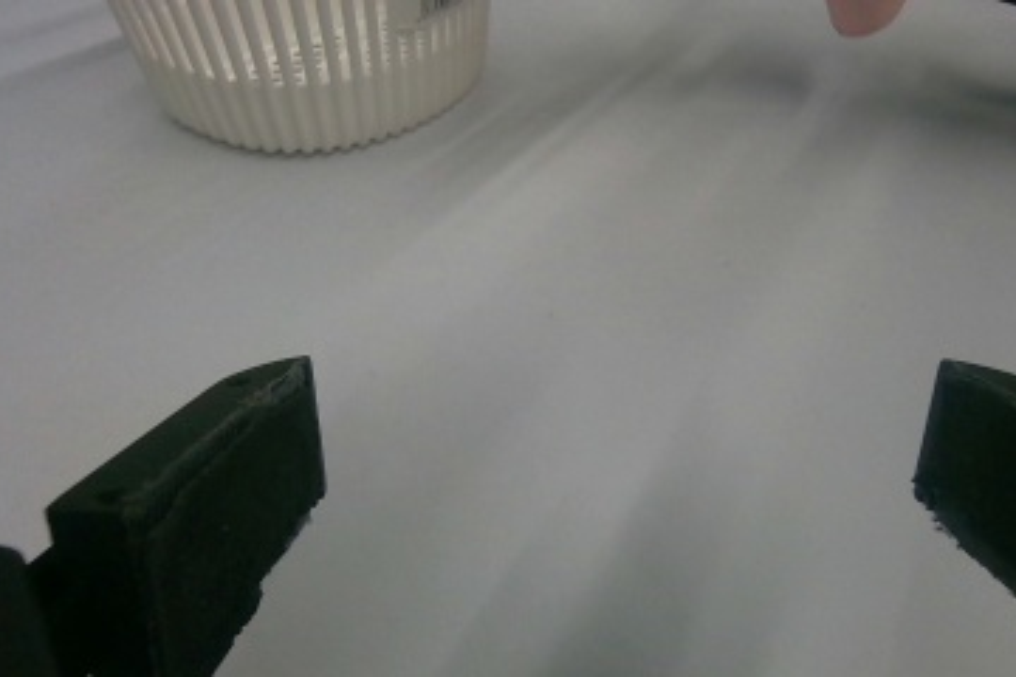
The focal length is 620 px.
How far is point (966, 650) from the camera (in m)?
0.15
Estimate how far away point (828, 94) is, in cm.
32.7
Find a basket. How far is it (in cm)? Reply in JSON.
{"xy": [292, 77], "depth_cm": 21.3}
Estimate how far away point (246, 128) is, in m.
0.23
